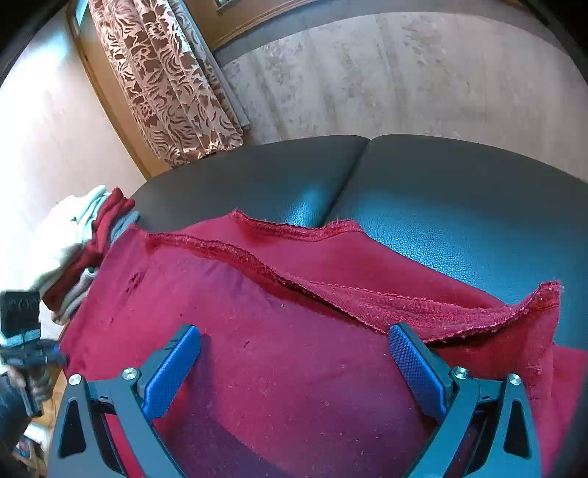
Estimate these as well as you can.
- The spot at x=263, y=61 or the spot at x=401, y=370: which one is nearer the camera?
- The spot at x=401, y=370
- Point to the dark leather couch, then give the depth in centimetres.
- x=459, y=195, 18 centimetres
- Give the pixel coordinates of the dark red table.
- I'd need a view that shows the dark red table, and this one doesn't.
